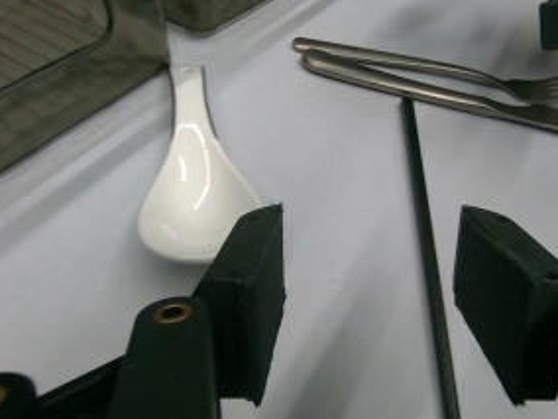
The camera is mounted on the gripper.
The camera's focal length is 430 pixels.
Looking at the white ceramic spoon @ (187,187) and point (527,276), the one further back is the white ceramic spoon @ (187,187).
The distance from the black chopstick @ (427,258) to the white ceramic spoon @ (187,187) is 9.8 cm.
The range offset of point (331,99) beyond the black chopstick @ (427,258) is 6.1 cm.
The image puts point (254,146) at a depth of 20.0 cm.
